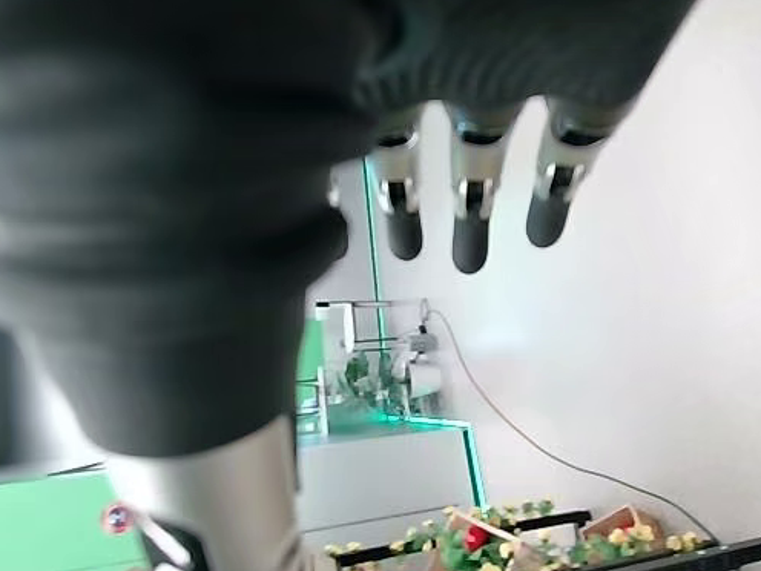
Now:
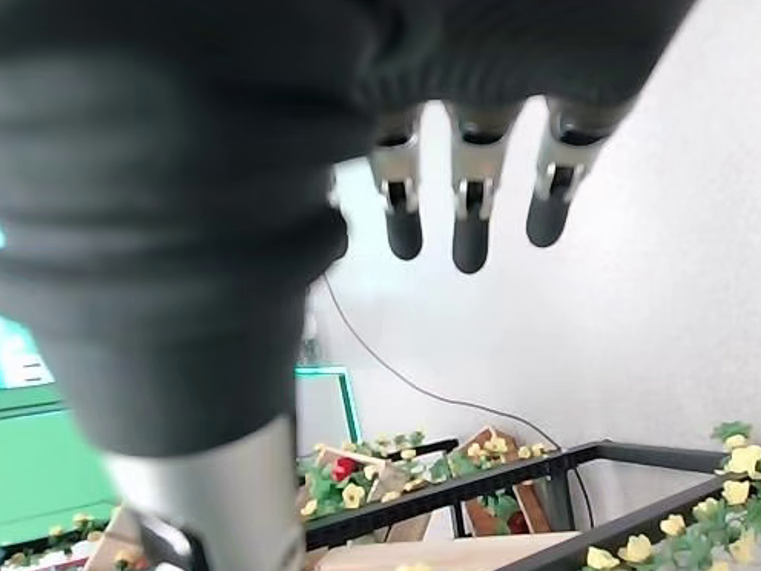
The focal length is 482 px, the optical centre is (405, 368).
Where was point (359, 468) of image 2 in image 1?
[491, 540]
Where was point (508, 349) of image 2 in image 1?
[651, 422]
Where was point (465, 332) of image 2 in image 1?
[600, 399]
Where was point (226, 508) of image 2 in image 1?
on the gripper
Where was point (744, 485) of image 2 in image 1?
out of view
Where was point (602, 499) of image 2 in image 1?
out of view
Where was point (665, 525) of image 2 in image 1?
out of view
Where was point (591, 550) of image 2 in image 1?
out of view
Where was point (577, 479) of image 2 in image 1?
out of view
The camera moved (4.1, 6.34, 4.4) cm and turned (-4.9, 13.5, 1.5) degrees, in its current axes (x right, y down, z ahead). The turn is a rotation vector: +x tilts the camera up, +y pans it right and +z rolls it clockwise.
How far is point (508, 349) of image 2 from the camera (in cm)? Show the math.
In image 1: (651, 422)
Lens distortion: small
Without the rotation = (651, 422) rotated by (4.9, -13.5, -1.5) degrees = (521, 373)
Parallax in y = 373 - 349 = 24 px
Pixels from centre = 373 - 368 = 5 px
Depth = (focal length × move down - pixels from centre × move ahead) / parallax = (482 × 6.34 - 5 × 4.4) / 24 = (3055.88 - 22) / 24 = 3033.88 / 24 = 126.4 cm
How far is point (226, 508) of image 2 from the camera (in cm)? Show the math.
In image 1: it moves with the camera, so can't triangulate
Estimated depth ≈ 8.5 cm
